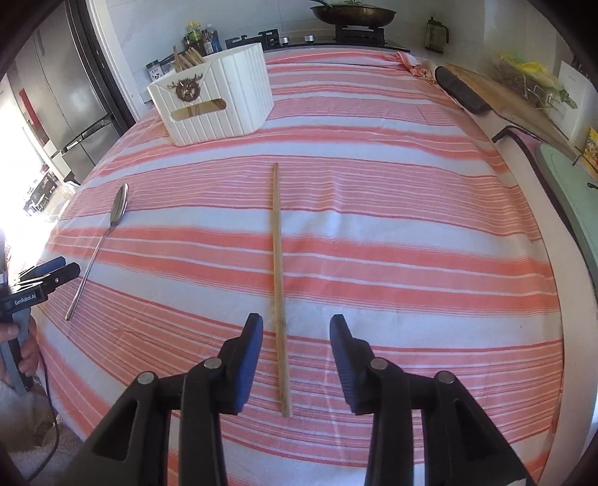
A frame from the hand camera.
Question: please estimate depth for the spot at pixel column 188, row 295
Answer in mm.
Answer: ~170mm.

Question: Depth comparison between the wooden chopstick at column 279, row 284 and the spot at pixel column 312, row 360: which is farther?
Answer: The wooden chopstick at column 279, row 284.

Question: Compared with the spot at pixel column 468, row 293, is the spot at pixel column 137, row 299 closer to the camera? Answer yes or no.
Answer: No.

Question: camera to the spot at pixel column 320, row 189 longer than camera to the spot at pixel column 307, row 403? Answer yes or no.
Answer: Yes.

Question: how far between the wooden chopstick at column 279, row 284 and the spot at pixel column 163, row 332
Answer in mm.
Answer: ~102mm.

